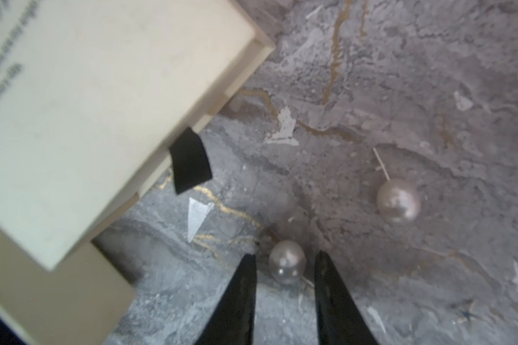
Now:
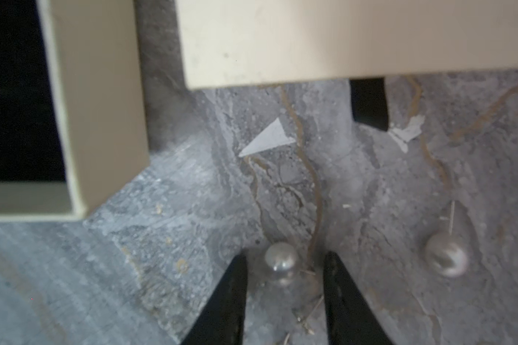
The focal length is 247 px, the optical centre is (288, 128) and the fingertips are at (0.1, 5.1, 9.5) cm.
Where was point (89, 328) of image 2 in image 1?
out of view
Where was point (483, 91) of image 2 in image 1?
[314, 46]
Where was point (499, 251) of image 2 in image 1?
[463, 152]
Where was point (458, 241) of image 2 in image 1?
[408, 177]
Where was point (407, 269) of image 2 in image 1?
[389, 231]
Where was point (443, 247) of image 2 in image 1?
[386, 199]
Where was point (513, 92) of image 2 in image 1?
[340, 23]
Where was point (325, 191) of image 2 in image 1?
[265, 220]
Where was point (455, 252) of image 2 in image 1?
[399, 195]
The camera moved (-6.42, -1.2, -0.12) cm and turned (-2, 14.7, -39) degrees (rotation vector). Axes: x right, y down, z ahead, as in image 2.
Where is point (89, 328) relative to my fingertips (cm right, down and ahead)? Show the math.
In image 1: out of view, so can't triangulate
Depth: about 10.3 cm
Right of the camera: about -8.3 cm
Down from the camera: about 7.8 cm
From the fingertips = (right, down, depth) - fingertips = (-8.3, 7.8, 10.3) - (0.1, 5.1, 9.5) = (-8.4, 2.7, 0.8) cm
Between the fingers? no
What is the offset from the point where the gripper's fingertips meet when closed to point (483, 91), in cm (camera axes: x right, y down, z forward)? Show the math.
In image 1: (314, 46)
Lens distortion: small
Without the rotation = (314, 46) rotated by (2, -14.7, 39) degrees = (304, 53)
Parallax in x = 304 - 483 = -179 px
Pixels from centre = 304 - 288 = 16 px
Depth = (focal length * move right - pixels from centre * move ahead) / parallax = (247 * (-6.42) - 16 * (-0.12)) / (-179) = (-1585.74 - (-1.92)) / (-179) = -1583.82 / (-179) = 8.8 cm
Right of the camera: about 7.0 cm
Down from the camera: about -1.2 cm
From the fingertips = (right, down, depth) - fingertips = (7.0, -1.2, 8.8) - (0.1, 5.1, 9.5) = (6.9, -6.3, -0.7) cm
Between the fingers? no
